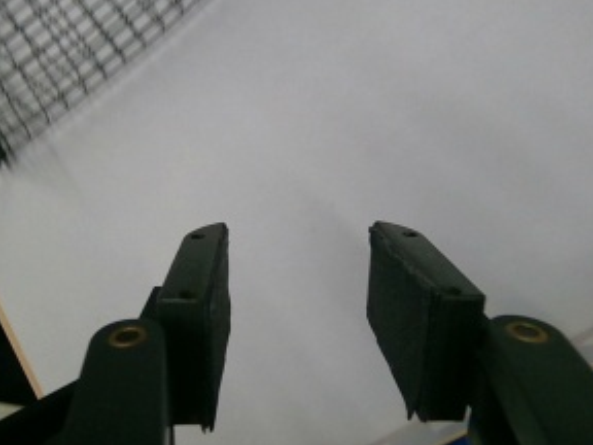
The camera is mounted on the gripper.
For the spot at pixel (13, 31) and the spot at pixel (114, 345), whose distance to the camera is larger?

The spot at pixel (13, 31).

For the spot at pixel (239, 411) and the spot at pixel (75, 169), whose distance to the camera is larger?

The spot at pixel (75, 169).

Please estimate how far the spot at pixel (359, 104) lies from the spot at pixel (75, 169). A rough figure will do.

14 cm.

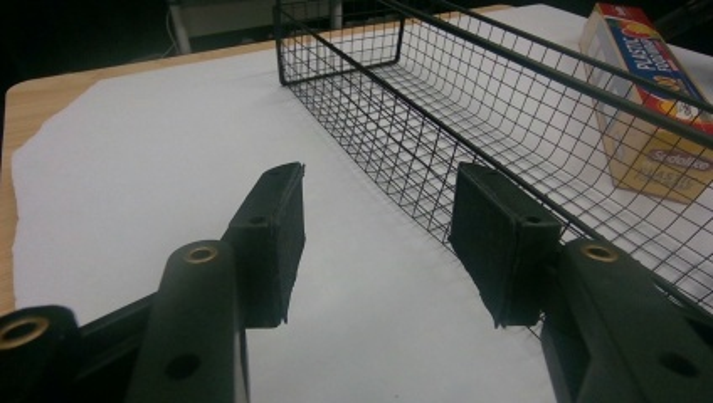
For the spot at pixel (377, 217) and the spot at pixel (118, 346), whose distance to the camera is larger?

The spot at pixel (377, 217).

For the spot at pixel (269, 308) and the spot at pixel (424, 200), whose distance to the camera is larger?

The spot at pixel (424, 200).

Please estimate how far the spot at pixel (269, 308) lies from the spot at pixel (377, 217). A rough figure will do.

16 cm.

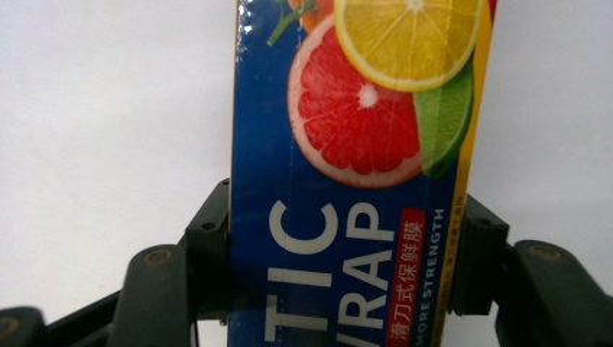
For the plastic wrap box at (354, 217) and the spot at pixel (583, 221), whose distance to the camera is larger?

The spot at pixel (583, 221).

For the spot at pixel (506, 125) and the spot at pixel (344, 15), whose distance to the camera is larger?

The spot at pixel (506, 125).

Please estimate how far the spot at pixel (583, 221) lies from the plastic wrap box at (354, 217). A rough figure will do.

14 cm.

